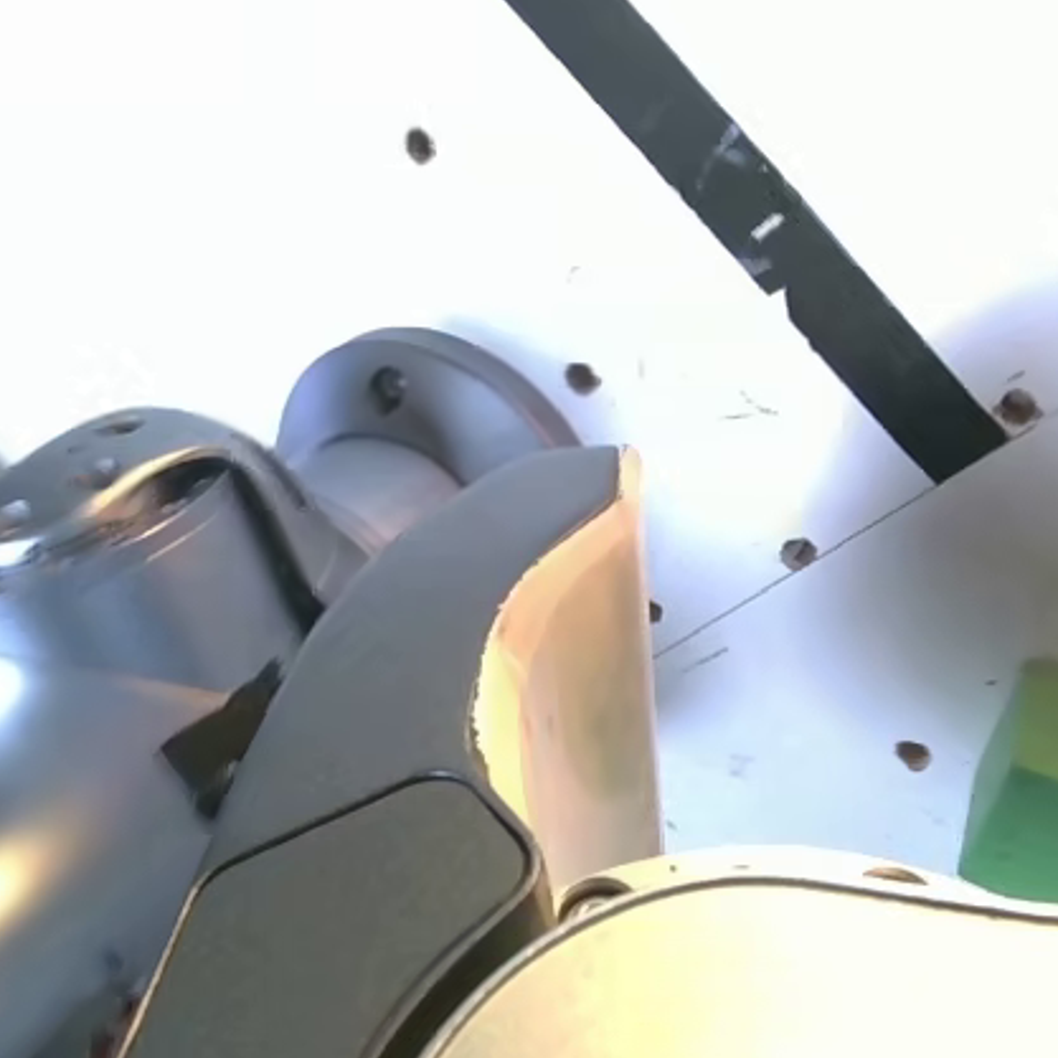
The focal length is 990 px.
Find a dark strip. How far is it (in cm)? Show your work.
Location: (686, 156)
Opposite edges: (710, 228), (775, 171)
Apparent span = √((775 - 710)² + (228 - 171)²) = 86 px
Real span ≈ 1.8 cm
Depth = focal length × real span / apparent span = 990 × 1.8 / 86 = 20.7 cm
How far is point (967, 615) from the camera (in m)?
0.24
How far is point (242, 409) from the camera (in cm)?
30.5
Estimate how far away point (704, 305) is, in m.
0.23
